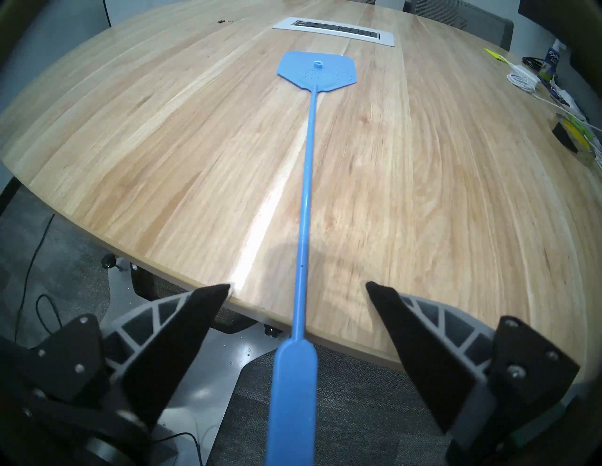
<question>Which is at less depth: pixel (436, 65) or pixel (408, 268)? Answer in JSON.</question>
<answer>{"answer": "pixel (408, 268)"}</answer>
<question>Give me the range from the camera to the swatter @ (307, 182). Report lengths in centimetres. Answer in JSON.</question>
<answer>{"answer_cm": 17.5}</answer>
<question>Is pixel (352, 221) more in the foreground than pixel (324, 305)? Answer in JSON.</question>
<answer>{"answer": false}</answer>
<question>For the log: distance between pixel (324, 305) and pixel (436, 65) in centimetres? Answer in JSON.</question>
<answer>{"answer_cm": 46.3}</answer>
